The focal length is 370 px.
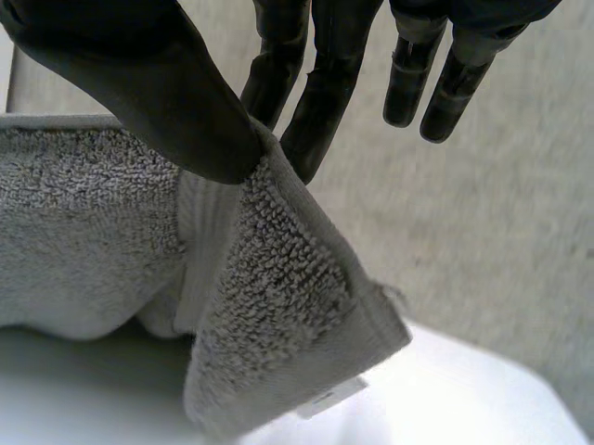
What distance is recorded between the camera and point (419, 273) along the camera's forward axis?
0.634m

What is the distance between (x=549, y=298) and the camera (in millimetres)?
579

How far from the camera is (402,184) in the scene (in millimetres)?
627

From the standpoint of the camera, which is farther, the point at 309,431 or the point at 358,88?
the point at 358,88

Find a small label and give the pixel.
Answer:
[329,399]

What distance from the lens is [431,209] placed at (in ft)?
2.025

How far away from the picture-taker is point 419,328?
2.071 ft

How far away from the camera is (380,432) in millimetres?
417

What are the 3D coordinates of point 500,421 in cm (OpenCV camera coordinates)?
(27.1, 26.5, 47.4)

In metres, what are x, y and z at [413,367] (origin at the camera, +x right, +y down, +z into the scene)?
(0.175, 0.217, 0.532)

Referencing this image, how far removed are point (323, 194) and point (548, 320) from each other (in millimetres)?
421

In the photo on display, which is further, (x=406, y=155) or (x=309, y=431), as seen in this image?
(x=406, y=155)

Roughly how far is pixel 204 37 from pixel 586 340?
84.7 cm

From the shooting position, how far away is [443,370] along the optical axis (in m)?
0.542

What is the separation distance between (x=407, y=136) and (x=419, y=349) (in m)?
0.347

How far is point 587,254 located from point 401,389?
0.362 meters

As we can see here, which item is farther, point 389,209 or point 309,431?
point 389,209

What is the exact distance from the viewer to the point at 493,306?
605 mm
